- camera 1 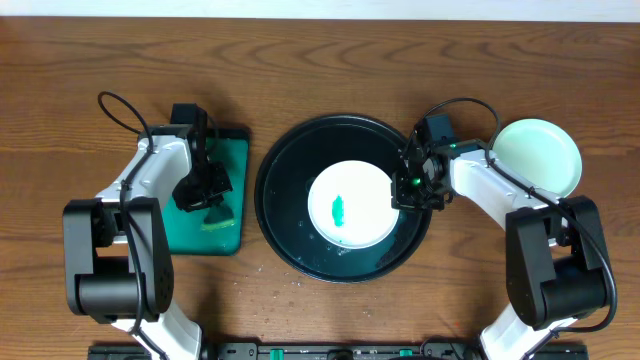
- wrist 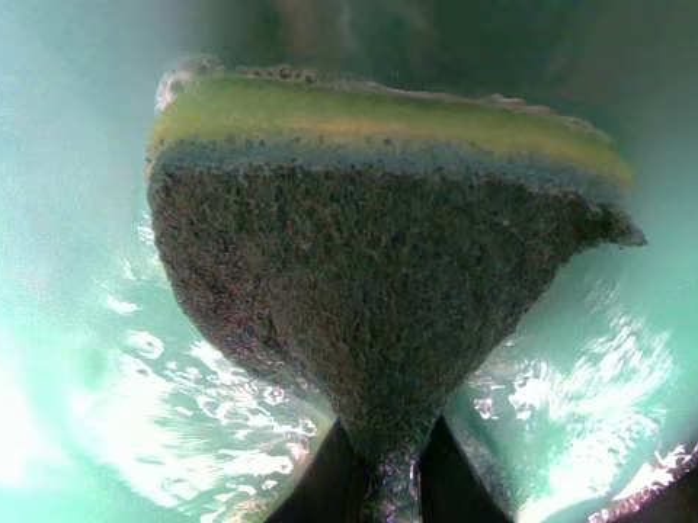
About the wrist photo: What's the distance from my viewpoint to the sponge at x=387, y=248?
Relative to the camera, the sponge at x=387, y=248 sits at a depth of 0.072 m.
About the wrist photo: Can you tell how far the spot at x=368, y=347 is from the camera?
The camera is separated from the spot at x=368, y=347 by 0.078 m.
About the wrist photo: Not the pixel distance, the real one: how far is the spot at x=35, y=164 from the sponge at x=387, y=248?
Measured point to point, the spot at x=35, y=164 and the sponge at x=387, y=248 are 0.063 m apart.
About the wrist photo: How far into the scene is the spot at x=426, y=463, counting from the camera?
The camera sees the spot at x=426, y=463 at a depth of 0.068 m.
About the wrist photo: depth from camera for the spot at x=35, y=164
The spot at x=35, y=164 appears at a camera distance of 0.085 m.
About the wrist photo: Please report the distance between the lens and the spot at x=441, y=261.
As far as I can tell, the spot at x=441, y=261 is 0.072 m from the camera.
